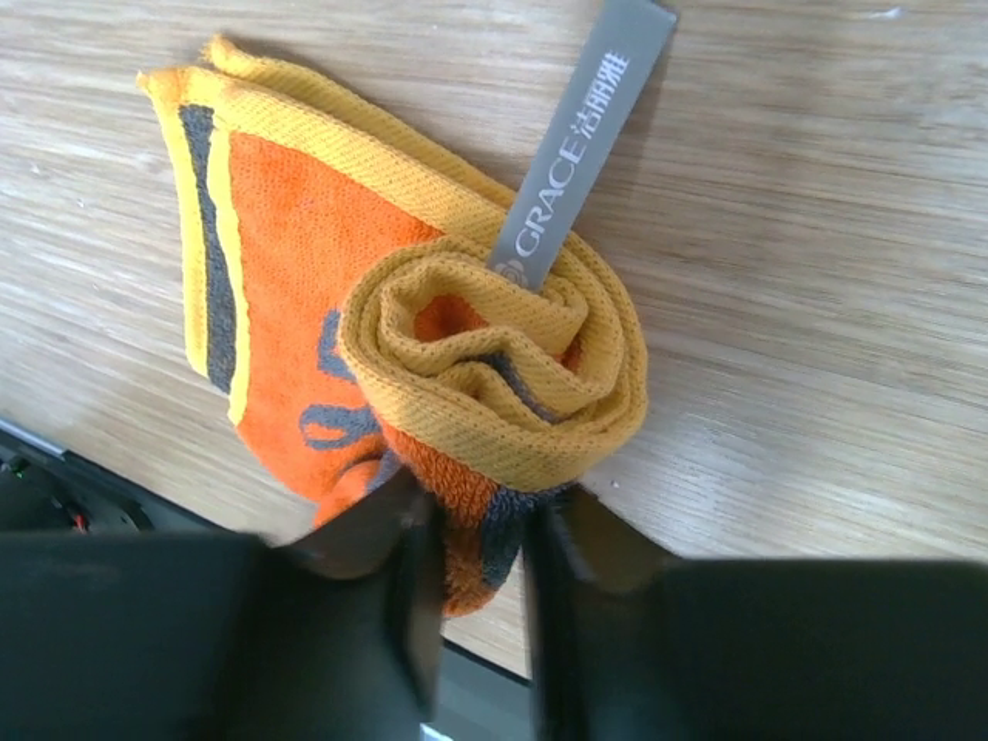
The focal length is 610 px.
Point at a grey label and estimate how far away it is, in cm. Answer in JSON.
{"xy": [633, 30], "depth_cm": 10.0}
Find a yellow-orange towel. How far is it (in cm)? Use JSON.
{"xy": [368, 351], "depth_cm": 10.6}
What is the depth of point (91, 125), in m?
0.18
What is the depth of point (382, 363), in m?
0.10
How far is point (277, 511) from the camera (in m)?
0.29
